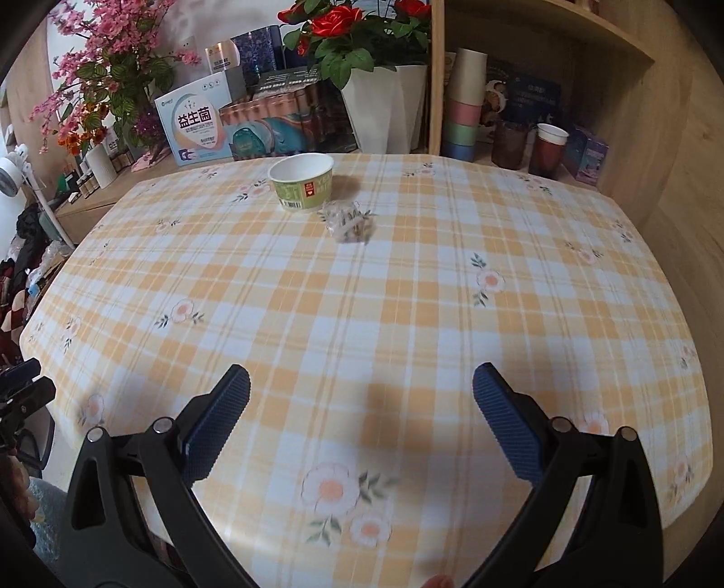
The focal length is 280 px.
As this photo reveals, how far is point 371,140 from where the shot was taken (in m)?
0.48

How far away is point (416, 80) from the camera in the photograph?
377 millimetres

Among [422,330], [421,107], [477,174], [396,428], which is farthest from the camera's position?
[421,107]

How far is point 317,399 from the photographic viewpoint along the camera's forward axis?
0.633ft

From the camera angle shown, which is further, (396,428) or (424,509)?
(396,428)

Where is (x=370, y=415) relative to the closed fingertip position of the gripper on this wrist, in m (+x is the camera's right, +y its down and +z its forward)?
(0.004, 0.053, 0.055)

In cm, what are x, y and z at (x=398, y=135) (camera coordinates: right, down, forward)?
(6.7, -28.8, 46.0)

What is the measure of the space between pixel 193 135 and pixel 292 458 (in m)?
0.77

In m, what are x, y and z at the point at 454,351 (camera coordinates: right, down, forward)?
(0.073, 0.049, 0.212)

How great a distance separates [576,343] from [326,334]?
23.3 centimetres

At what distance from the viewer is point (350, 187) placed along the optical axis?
1.248 feet

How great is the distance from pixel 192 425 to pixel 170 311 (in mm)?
247

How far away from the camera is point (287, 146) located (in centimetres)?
48.4

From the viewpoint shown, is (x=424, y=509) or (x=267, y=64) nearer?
(x=424, y=509)

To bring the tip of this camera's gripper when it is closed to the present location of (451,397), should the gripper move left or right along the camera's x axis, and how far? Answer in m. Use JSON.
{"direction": "right", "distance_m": 0.064}

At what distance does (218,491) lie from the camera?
0.14 m

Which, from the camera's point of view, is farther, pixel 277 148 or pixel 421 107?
pixel 277 148

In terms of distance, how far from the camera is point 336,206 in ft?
1.14

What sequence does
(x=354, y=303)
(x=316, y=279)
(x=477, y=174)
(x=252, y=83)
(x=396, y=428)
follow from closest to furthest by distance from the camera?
(x=396, y=428) → (x=354, y=303) → (x=316, y=279) → (x=477, y=174) → (x=252, y=83)

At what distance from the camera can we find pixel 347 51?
305 mm

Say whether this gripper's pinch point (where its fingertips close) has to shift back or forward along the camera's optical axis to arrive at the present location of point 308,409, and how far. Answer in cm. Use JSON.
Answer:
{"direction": "forward", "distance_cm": 5.9}

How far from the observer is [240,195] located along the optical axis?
397 millimetres

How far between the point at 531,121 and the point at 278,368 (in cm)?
78.5

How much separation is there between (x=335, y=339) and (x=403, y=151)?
1.378 feet

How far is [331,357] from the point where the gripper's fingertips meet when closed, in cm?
9.1

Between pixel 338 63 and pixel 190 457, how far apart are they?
0.45 m

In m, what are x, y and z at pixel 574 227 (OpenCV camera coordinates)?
(0.308, -0.090, 0.312)
